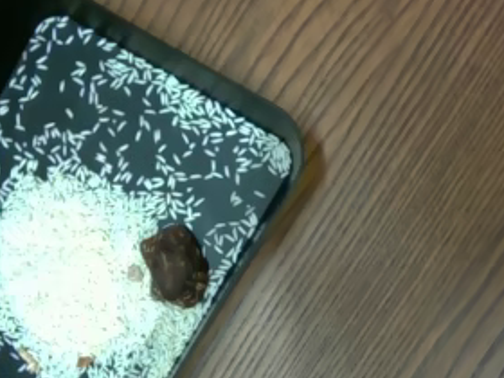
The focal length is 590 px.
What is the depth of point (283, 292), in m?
0.312
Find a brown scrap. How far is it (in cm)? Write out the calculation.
Location: (173, 263)
Endpoints: (166, 226), (186, 306)
Size in the image = √((186 - 166)² + (306 - 226)²) = 82 px
Physical size ≈ 4.4 cm
Depth = focal length × physical size / size in the image = 590 × 4.4 / 82 = 31.7 cm
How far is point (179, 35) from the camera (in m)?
0.317
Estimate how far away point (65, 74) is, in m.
0.328
